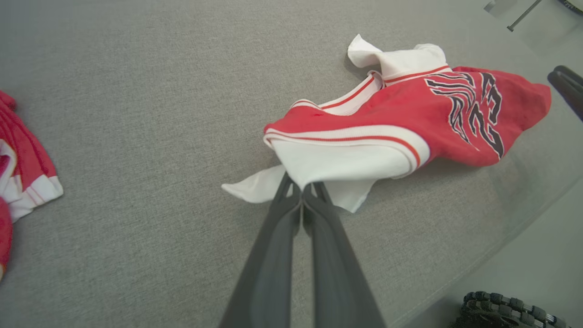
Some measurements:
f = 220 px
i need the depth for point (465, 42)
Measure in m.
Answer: Depth: 0.394 metres.
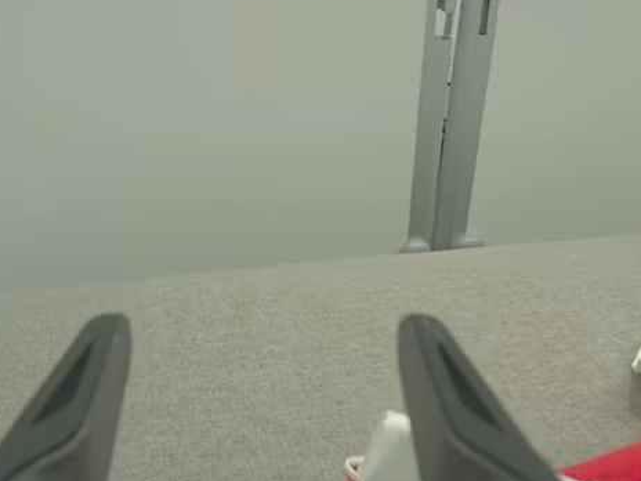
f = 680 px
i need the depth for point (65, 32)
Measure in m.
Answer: Depth: 0.625 metres.
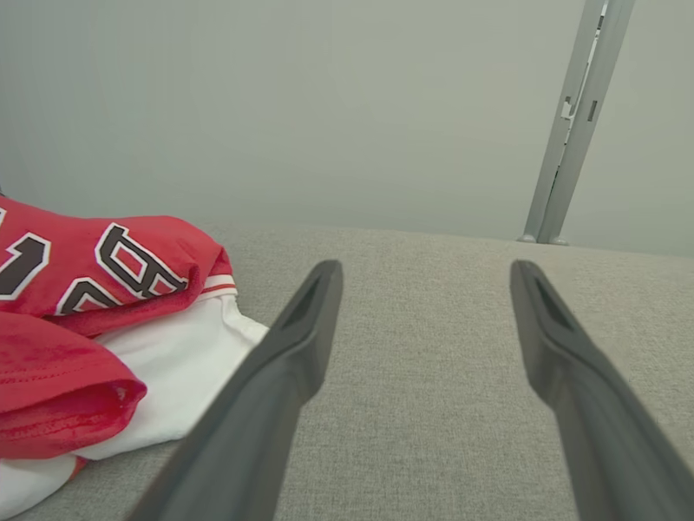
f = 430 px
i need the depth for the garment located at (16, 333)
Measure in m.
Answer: Depth: 0.211 metres.
